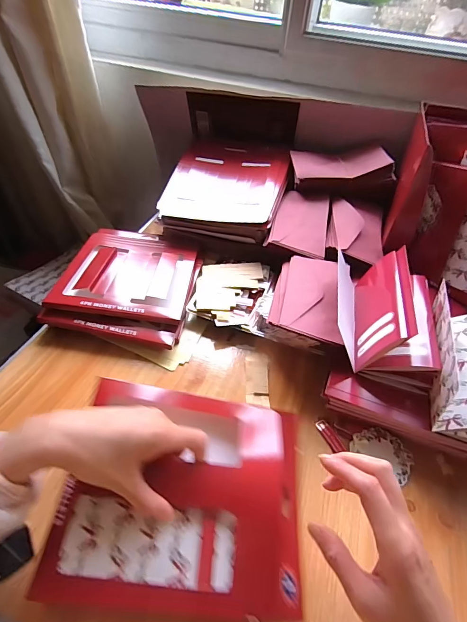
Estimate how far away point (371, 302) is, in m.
0.442
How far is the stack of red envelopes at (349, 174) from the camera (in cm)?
69.8
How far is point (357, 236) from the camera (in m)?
0.617
